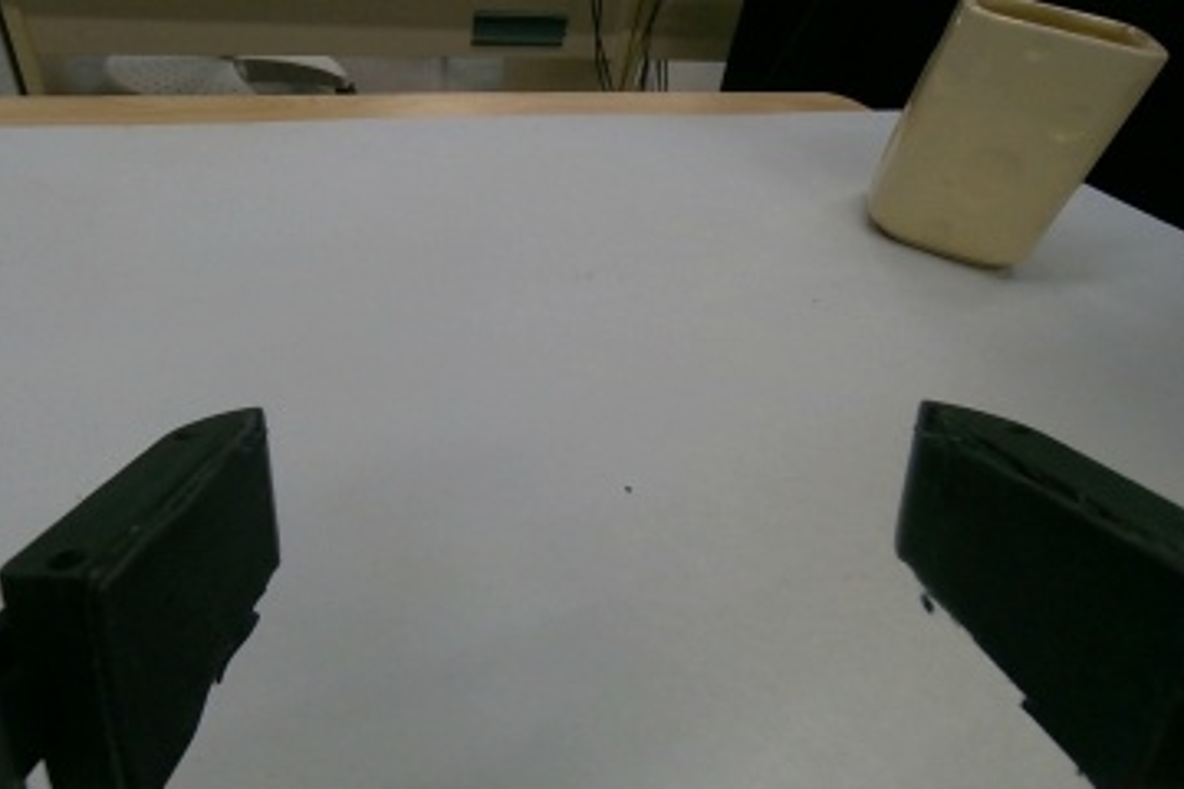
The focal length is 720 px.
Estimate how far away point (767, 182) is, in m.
0.419
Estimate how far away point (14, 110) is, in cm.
39.7
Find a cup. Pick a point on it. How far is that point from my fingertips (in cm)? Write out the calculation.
Where the fingertips would meet: pixel (571, 442), depth: about 11.4 cm
Cup: pixel (1040, 73), depth: about 31.0 cm
Ahead = object depth - fingertip depth = 31.0 - 11.4 = 19.6 cm
Right of the fingertips: about 22.3 cm
Down from the fingertips: about -14.8 cm
Total distance = sqrt(ahead^2 + right^2 + down^2) = sqrt(19.6^2 + 22.3^2 + (-14.8)^2) = 33.2 cm
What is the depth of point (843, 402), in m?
0.266
